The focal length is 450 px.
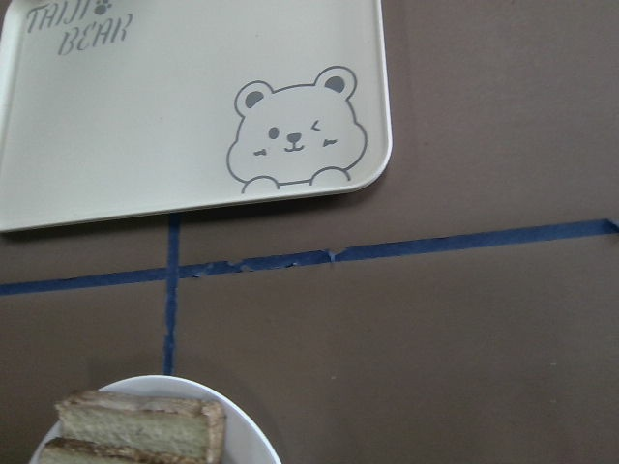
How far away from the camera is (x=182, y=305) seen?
335 millimetres

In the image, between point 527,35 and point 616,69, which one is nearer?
point 616,69

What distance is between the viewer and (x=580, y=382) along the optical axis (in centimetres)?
24.4

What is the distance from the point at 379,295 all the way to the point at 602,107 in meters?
0.178

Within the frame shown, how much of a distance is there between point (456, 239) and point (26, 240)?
0.367 meters

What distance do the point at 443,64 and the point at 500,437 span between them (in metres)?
0.241

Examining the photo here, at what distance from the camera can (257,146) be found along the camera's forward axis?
33.6cm

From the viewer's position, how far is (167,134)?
36.7 cm

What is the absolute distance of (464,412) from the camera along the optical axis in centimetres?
25.8

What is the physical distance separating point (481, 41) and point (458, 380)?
0.741 feet

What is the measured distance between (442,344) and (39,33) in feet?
1.553

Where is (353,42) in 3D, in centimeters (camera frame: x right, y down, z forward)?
(3.3, -14.1, 33.4)

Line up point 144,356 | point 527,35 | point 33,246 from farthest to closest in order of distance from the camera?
point 33,246, point 144,356, point 527,35

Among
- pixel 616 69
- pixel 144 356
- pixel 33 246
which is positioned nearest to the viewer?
pixel 616 69

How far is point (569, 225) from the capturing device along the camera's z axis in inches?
10.32

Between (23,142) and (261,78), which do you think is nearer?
(261,78)

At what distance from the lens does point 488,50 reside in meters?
0.304

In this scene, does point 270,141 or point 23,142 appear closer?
point 270,141

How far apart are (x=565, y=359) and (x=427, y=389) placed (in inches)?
3.07

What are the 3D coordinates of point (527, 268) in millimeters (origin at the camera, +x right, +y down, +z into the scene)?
(129, 23, 265)

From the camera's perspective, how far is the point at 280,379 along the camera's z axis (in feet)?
0.994

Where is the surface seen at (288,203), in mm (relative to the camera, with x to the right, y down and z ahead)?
(-15, -20, 326)

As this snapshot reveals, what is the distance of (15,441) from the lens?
1.166 feet
